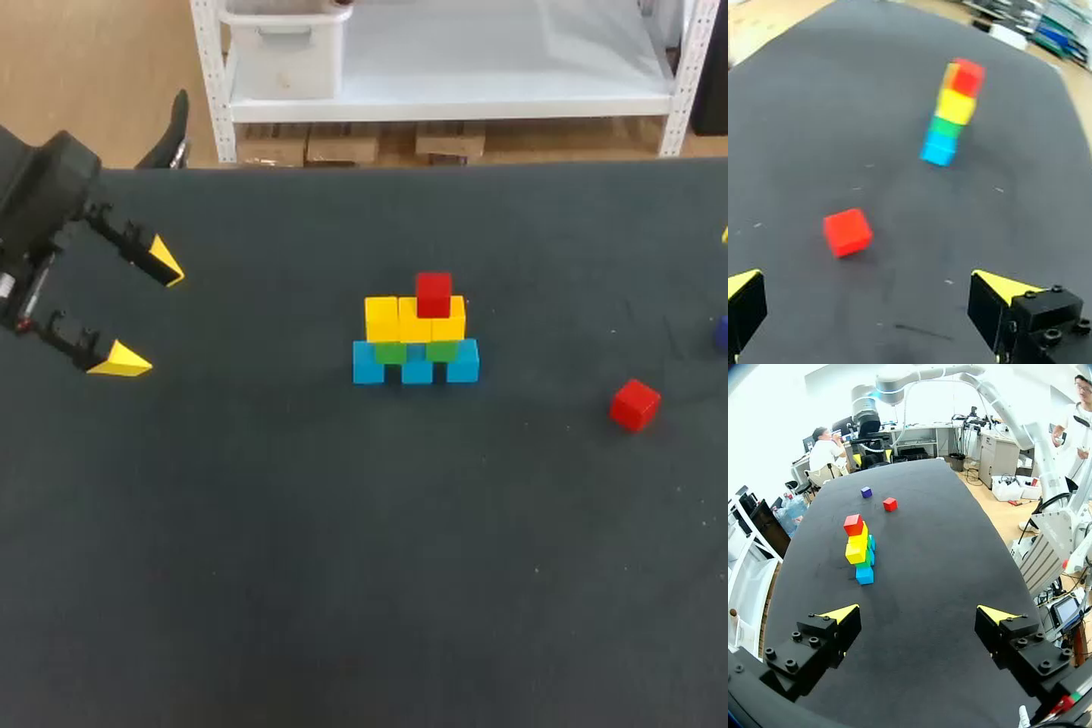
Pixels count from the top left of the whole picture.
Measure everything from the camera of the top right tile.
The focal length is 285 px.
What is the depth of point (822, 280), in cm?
23.8
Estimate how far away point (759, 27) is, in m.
2.135
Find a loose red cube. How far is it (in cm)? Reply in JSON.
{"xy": [848, 231], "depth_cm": 24.1}
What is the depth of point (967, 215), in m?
0.312
